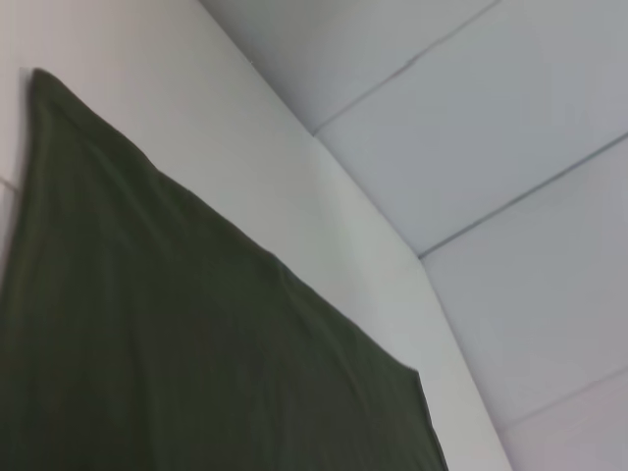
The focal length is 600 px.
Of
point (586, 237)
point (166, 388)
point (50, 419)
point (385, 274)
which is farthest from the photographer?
point (586, 237)

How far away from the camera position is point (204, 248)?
0.42 meters

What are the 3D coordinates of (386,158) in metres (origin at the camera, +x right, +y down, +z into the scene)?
(0.137, -0.140, 1.034)

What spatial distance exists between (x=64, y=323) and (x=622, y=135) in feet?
3.51

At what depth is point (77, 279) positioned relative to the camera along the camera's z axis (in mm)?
291

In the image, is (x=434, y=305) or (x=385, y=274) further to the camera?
(x=434, y=305)

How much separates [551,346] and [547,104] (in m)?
0.40

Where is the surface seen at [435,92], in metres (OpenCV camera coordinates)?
(0.205, -0.235, 0.961)

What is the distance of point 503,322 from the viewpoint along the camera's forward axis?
1038mm

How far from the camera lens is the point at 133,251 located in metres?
0.34

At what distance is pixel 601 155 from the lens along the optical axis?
1.09 meters

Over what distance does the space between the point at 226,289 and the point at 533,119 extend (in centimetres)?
78.8

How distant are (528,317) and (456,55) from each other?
0.45 m

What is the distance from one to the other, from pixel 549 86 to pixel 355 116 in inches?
12.57

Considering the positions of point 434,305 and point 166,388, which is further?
point 434,305

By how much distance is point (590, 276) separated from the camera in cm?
99.1

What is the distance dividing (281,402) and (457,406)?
49.3 cm

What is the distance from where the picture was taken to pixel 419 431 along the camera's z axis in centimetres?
60.7

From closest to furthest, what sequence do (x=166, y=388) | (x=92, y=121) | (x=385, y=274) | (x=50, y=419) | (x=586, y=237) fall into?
(x=50, y=419), (x=166, y=388), (x=92, y=121), (x=385, y=274), (x=586, y=237)

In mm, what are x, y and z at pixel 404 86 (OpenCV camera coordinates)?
(154, -241, 947)

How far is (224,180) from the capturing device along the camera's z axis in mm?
527

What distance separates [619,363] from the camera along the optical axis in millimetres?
897

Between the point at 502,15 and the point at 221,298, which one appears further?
the point at 502,15
